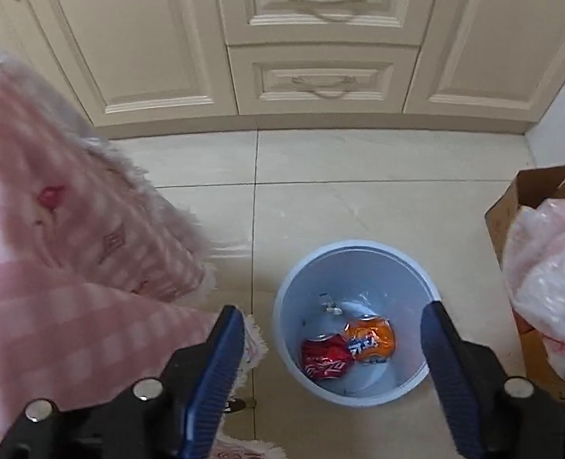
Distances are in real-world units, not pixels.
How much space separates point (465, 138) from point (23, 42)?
3.803 feet

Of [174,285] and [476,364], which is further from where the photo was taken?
[174,285]

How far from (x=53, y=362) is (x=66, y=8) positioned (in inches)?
30.80

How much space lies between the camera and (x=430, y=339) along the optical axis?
10.5 cm

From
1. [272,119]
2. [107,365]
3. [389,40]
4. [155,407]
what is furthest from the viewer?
[272,119]

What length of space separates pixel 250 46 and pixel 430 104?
45.7 cm

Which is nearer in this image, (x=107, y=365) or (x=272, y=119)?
(x=107, y=365)

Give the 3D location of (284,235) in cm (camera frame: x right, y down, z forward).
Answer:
(0.5, 1.3, 89.2)

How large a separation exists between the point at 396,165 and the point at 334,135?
18.1 cm

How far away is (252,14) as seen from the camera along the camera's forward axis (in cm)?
66.4

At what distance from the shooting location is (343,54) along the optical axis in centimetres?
75.2

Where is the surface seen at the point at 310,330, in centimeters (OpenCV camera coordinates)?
(5.2, 20.2, 76.2)

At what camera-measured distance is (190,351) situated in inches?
3.85

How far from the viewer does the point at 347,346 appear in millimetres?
732

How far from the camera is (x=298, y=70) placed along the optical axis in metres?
0.799

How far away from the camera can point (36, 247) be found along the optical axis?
0.137m

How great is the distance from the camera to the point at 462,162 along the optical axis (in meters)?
0.947

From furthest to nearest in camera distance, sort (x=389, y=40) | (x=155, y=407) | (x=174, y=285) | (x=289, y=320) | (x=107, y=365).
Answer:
(x=389, y=40)
(x=289, y=320)
(x=174, y=285)
(x=107, y=365)
(x=155, y=407)

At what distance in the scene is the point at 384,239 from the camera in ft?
2.864

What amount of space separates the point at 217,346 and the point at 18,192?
105mm

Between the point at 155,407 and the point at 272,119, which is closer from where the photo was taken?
the point at 155,407

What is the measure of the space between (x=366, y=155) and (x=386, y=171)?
0.068m

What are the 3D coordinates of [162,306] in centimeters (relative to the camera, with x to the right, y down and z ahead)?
(-7.0, 4.5, 21.8)
